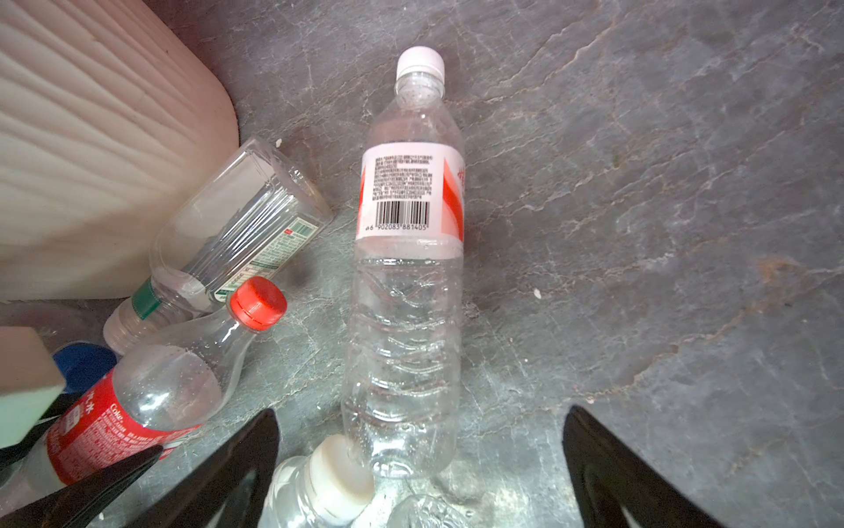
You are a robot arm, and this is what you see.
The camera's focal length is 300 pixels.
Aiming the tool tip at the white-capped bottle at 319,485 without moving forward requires two inches left and three inches down.
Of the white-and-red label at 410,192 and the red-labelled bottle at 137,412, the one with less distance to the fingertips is the white-and-red label.
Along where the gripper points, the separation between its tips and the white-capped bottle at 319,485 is one inch.
